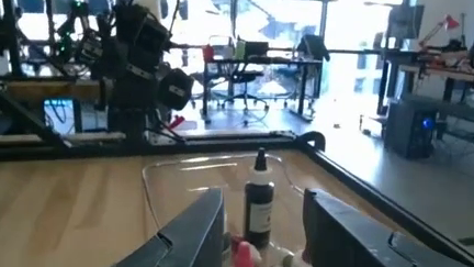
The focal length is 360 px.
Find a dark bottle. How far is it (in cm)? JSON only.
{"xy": [259, 186], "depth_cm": 41.4}
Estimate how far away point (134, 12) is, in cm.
58.7
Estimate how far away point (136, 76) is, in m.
0.57
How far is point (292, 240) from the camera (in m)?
0.46
